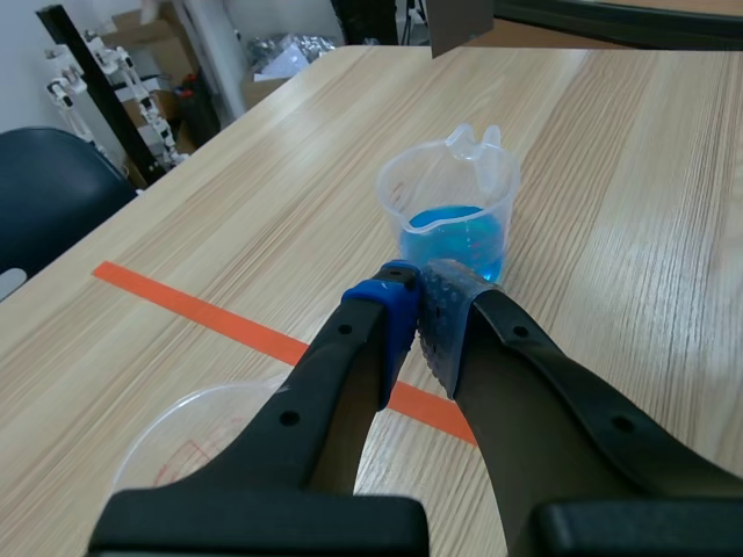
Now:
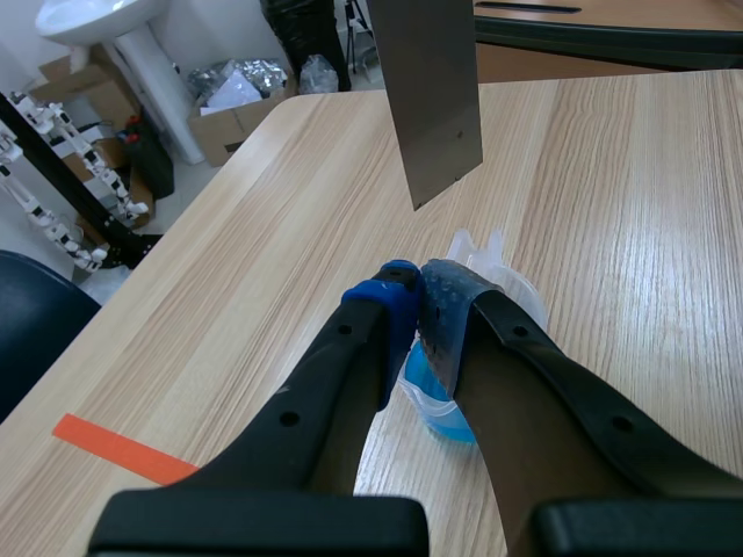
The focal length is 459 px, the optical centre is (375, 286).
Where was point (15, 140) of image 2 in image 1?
[82, 75]
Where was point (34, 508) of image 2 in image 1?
[71, 321]
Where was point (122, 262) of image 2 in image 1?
hidden
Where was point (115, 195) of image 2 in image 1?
[163, 144]
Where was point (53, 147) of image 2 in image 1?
[116, 91]
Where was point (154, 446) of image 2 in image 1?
[176, 288]
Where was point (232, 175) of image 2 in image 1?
[276, 102]
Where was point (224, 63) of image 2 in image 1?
[283, 35]
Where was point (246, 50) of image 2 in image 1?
[306, 25]
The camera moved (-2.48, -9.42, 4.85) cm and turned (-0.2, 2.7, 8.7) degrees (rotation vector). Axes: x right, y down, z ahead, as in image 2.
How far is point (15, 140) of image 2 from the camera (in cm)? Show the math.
In image 1: (82, 75)
Lens distortion: small
Without the rotation = (82, 75) rotated by (0.2, -2.7, -8.7) degrees = (20, 116)
Shift in y = 116 - 140 = -24 px
Pixels from centre = 116 - 286 = -170 px
Depth = (focal length * move down - pixels from centre * move ahead) / shift = (459 * (-9.42) - (-170) * 4.85) / (-24) = (-4323.78 - (-824.5)) / (-24) = -3499.28 / (-24) = 145.8 cm
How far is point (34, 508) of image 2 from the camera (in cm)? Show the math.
In image 1: (71, 321)
Lens distortion: small
Without the rotation = (71, 321) rotated by (0.2, -2.7, -8.7) degrees = (48, 369)
Shift in y = 369 - 508 = -139 px
Pixels from centre = 369 - 286 = 83 px
Depth = (focal length * move down - pixels from centre * move ahead) / shift = (459 * (-9.42) - 83 * 4.85) / (-139) = (-4323.78 - 402.55) / (-139) = -4726.33 / (-139) = 34.0 cm
